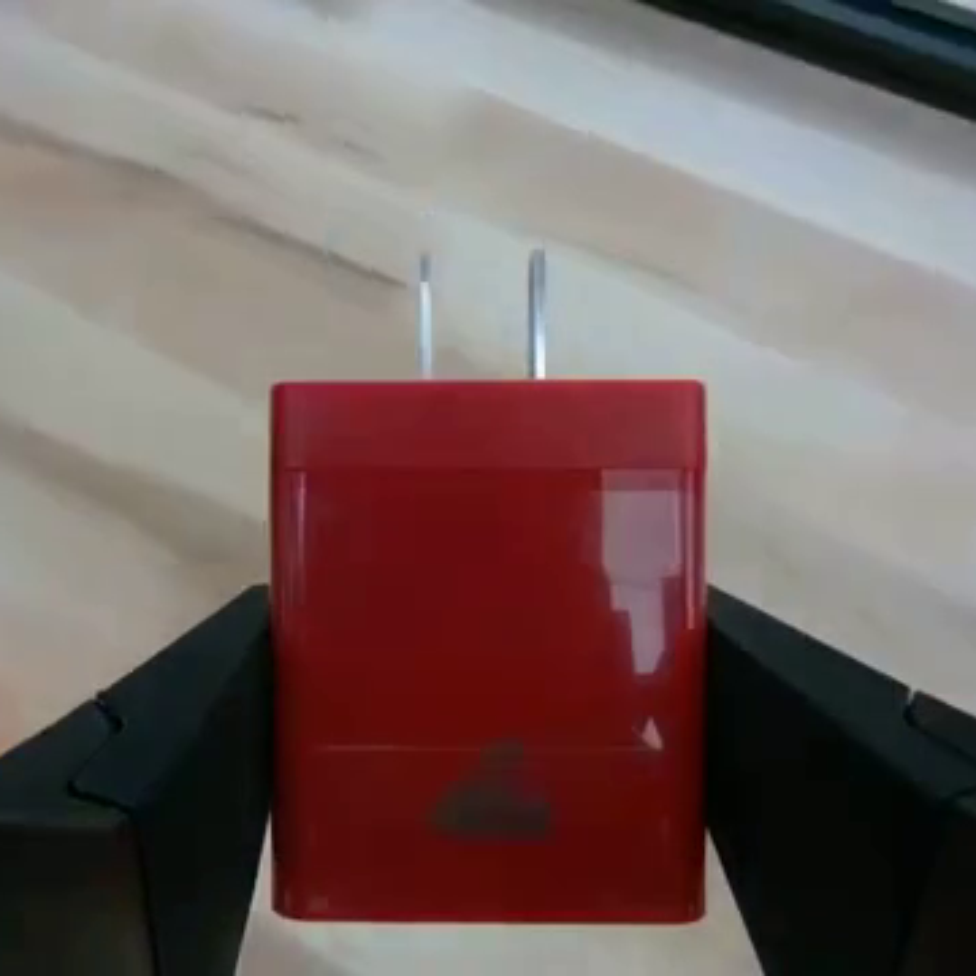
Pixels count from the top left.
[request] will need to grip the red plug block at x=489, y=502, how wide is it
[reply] 0.044m.
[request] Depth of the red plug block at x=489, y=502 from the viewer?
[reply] 0.092m.
